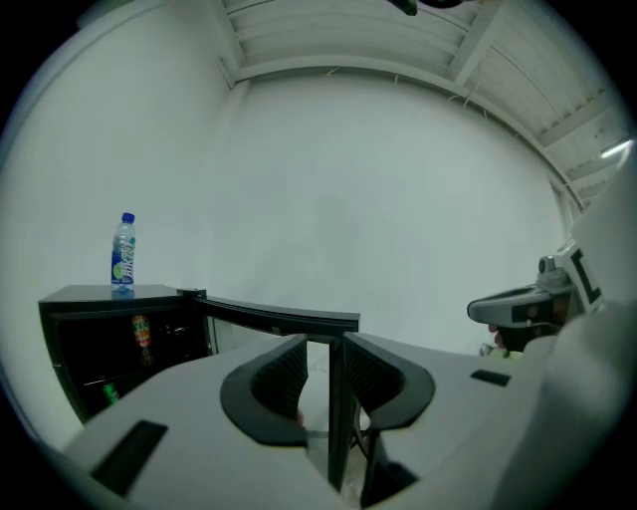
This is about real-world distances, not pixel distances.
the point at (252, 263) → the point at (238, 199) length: 14 inches.
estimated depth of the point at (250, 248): 27 inches.
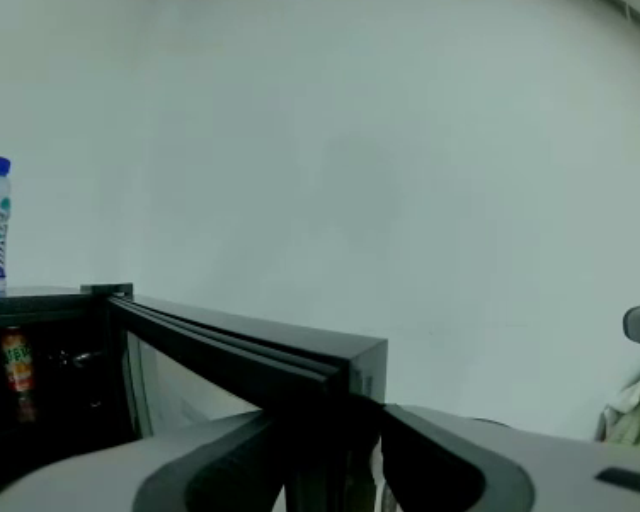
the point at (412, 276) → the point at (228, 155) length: 24 inches.
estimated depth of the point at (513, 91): 24 inches.
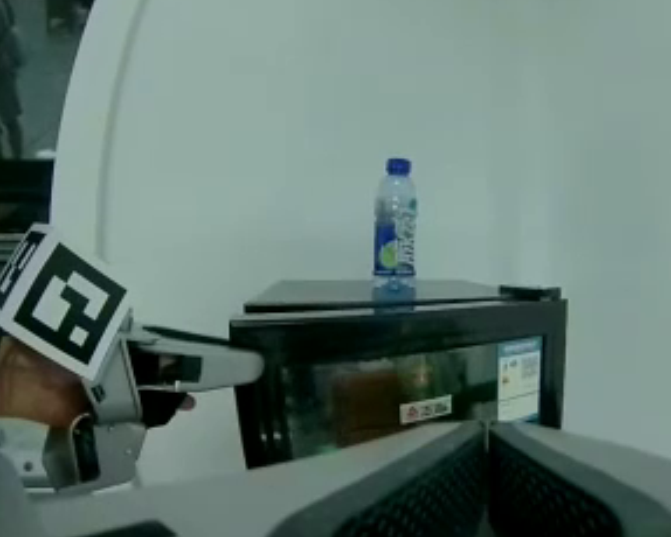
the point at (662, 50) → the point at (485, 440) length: 34 inches.
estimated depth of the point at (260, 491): 3 inches.
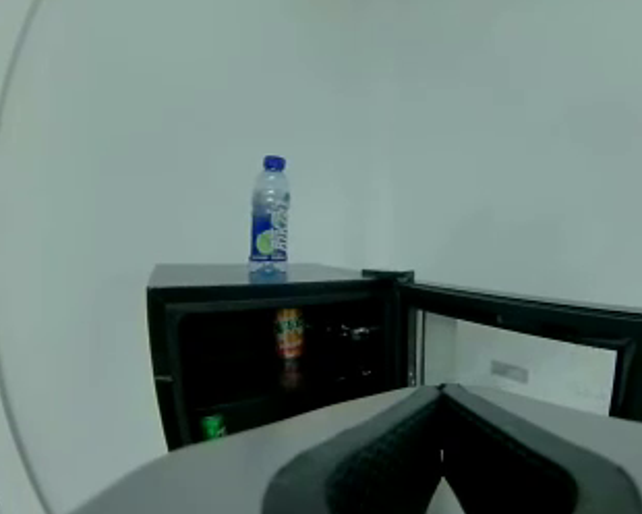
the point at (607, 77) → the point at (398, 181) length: 26 inches.
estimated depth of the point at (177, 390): 15 inches.
